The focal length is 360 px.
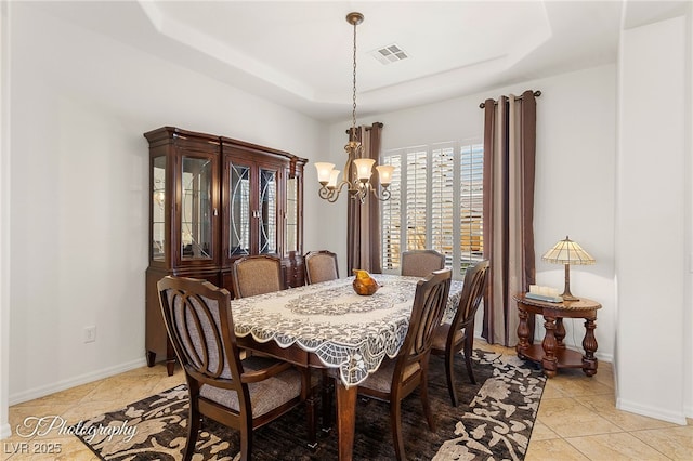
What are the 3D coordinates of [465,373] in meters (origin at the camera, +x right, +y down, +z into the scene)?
(1.00, 1.22, 3.04)

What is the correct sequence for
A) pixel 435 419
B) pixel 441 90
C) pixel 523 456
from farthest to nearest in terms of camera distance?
pixel 441 90, pixel 435 419, pixel 523 456

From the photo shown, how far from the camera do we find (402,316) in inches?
79.7

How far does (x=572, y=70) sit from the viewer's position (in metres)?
3.51

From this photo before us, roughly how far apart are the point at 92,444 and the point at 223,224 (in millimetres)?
1883

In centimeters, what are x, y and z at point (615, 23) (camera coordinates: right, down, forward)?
(203, -156, 271)

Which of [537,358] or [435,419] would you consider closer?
[435,419]

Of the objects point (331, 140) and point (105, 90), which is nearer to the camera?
point (105, 90)

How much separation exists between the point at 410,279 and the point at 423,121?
7.17ft

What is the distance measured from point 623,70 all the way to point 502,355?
8.39ft

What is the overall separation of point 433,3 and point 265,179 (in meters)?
2.24

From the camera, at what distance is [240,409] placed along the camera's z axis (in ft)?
5.18

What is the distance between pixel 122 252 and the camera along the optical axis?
3.10 metres

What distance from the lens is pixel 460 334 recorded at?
279 centimetres

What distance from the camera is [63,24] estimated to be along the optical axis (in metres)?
2.74

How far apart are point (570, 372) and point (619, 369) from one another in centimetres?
64

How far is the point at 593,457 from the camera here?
6.37ft

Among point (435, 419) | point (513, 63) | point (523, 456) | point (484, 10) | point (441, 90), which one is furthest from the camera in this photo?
point (441, 90)

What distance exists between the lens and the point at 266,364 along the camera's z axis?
2.00 m

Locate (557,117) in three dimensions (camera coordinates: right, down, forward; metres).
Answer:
(2.12, -1.14, 3.61)

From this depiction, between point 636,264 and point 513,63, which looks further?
point 513,63

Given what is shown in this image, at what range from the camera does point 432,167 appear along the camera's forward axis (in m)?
4.37

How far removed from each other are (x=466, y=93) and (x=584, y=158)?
140 cm
